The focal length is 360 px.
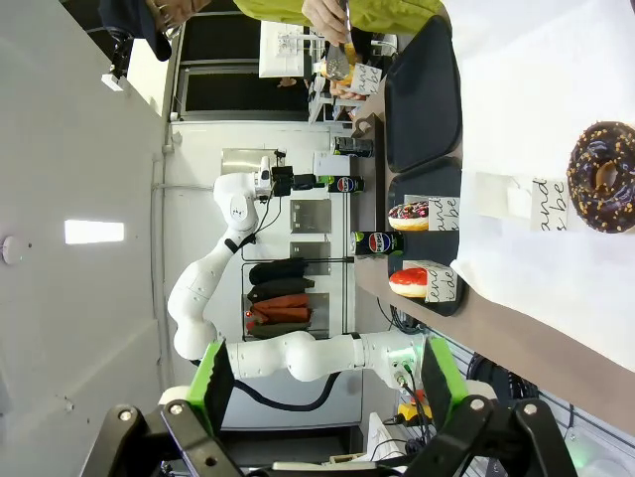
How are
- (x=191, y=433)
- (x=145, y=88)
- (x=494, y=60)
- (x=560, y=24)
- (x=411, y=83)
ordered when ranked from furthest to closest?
1. (x=145, y=88)
2. (x=411, y=83)
3. (x=494, y=60)
4. (x=560, y=24)
5. (x=191, y=433)

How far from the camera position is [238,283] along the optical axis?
9.331 ft

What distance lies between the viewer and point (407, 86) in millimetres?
656

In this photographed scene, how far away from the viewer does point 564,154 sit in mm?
289

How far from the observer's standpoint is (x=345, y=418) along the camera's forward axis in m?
3.084

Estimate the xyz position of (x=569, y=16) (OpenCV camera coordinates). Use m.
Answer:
(0.254, -0.231, 0.235)

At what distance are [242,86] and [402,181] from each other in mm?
3128

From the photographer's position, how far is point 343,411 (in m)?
3.079

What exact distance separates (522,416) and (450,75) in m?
0.542

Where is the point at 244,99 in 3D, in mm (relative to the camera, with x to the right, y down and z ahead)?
(-670, -1484, 3344)

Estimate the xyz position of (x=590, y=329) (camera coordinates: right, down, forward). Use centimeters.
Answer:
(26.3, 7.5, 26.4)

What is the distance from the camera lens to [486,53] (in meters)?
0.381

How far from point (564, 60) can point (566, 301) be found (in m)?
0.243

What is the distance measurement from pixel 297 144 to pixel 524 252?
8.945 ft

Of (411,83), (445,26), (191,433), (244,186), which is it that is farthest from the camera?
(244,186)

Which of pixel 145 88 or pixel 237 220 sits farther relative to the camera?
pixel 145 88

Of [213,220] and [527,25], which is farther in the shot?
[213,220]

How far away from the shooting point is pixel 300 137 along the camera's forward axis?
9.548 ft

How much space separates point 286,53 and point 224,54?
157.6cm

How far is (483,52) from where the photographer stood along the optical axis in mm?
387

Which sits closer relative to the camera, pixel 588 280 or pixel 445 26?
pixel 588 280

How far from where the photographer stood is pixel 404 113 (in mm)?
679

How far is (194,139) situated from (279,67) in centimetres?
111.9
